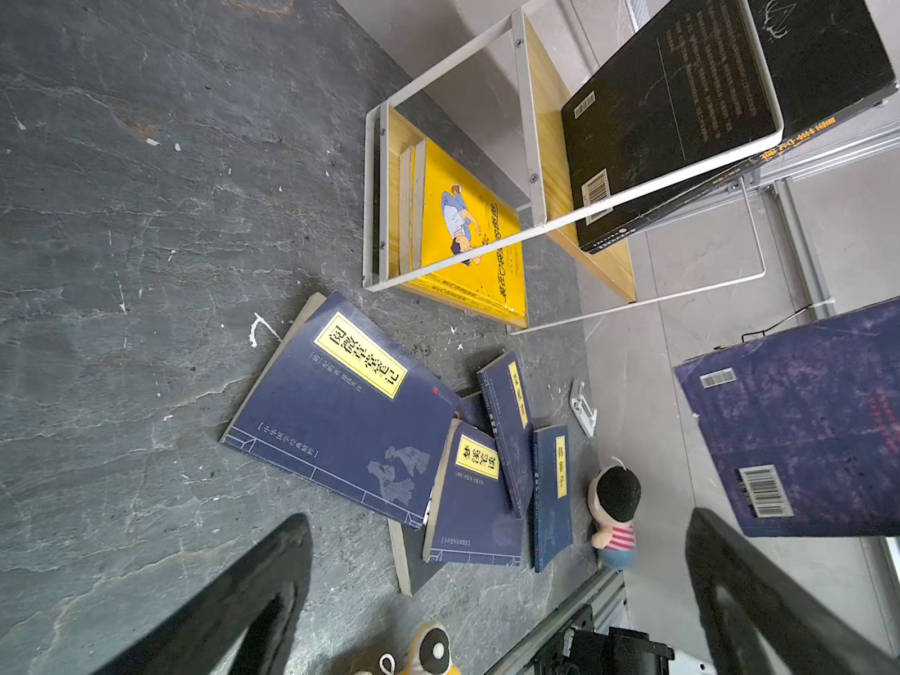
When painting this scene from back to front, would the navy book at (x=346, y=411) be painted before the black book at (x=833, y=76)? yes
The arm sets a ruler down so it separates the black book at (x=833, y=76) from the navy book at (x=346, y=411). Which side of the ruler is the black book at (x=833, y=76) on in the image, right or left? right
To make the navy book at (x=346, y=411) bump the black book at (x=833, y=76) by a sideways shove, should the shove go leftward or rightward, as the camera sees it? rightward
